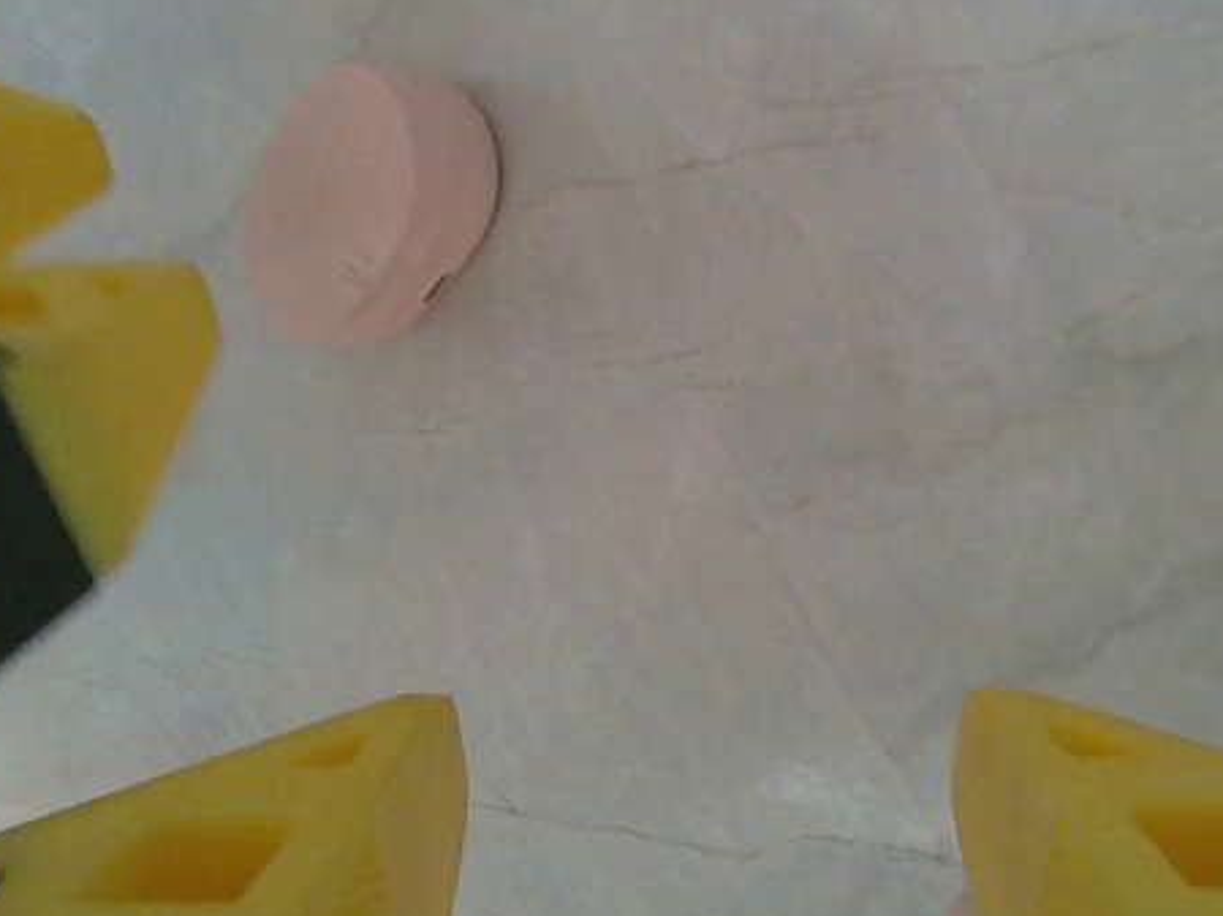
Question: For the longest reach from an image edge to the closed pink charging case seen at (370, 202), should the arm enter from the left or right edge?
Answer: right

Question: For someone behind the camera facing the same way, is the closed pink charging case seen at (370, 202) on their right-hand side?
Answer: no

